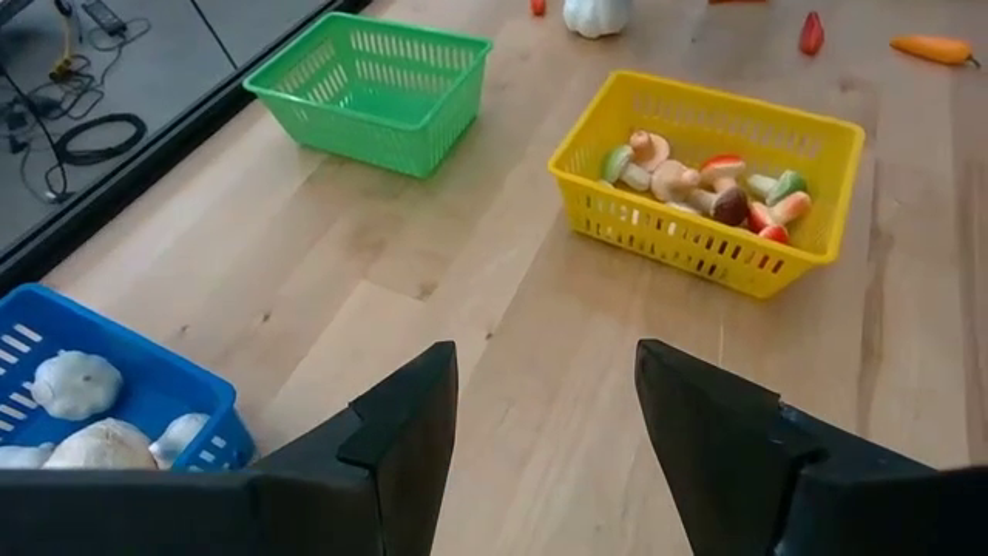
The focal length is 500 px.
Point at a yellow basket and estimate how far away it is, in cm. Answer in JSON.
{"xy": [712, 122], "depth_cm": 32.1}
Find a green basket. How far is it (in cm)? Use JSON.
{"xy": [368, 90], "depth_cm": 43.3}
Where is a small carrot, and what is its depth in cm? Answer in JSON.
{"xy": [937, 48], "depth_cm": 40.3}
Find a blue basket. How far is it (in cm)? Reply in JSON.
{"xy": [173, 388], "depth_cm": 25.1}
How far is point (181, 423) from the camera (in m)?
0.235
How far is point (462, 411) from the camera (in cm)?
26.0
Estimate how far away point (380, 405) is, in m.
0.074
